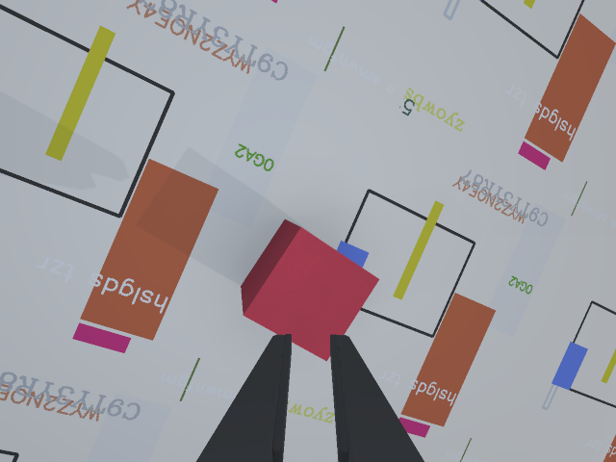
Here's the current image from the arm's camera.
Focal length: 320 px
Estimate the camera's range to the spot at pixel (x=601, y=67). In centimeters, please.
Its depth is about 19 centimeters.
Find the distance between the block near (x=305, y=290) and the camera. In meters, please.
Maybe 0.12 meters.
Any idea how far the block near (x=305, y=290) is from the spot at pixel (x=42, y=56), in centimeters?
About 14 centimeters apart.
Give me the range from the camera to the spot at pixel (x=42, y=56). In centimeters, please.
13 centimeters.
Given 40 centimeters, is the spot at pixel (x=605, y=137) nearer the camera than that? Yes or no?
Yes
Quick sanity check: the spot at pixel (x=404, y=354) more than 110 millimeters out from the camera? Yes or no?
Yes
